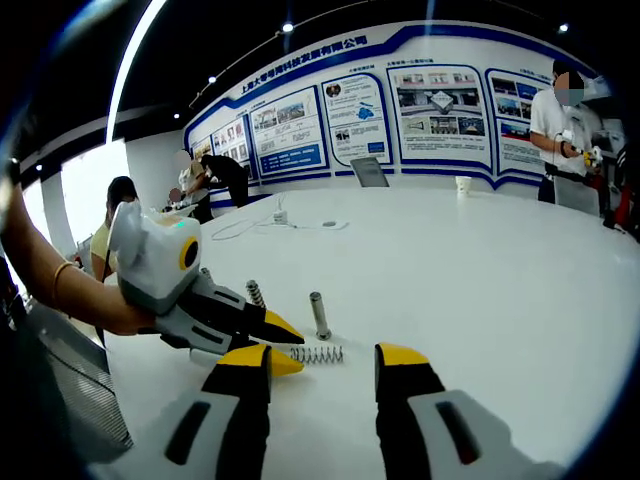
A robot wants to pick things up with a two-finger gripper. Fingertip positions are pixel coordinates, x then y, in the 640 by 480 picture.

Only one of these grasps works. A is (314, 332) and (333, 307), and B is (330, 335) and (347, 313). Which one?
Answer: A

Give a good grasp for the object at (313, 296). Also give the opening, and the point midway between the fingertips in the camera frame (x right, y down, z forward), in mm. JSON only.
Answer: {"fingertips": [[311, 328], [328, 308]], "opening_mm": 33, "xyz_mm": [-4, 73, 208]}

